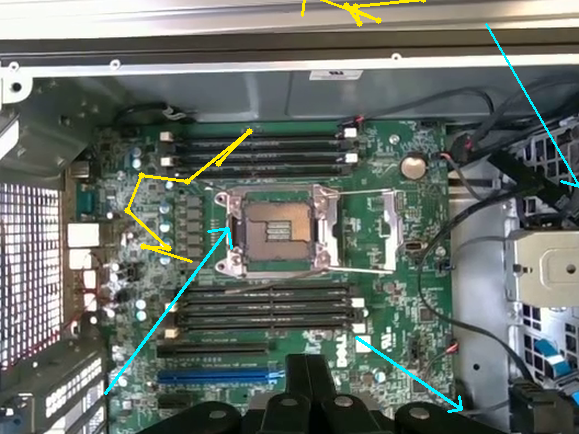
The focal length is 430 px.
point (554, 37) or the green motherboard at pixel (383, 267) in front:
point (554, 37)
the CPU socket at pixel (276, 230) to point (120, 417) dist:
20 centimeters
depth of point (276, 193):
36 centimeters
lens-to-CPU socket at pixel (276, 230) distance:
36 centimeters
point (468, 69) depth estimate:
23 centimeters
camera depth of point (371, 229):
36 centimeters
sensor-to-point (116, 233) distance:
35 centimeters
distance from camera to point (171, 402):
34 centimeters
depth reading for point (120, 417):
35 centimeters
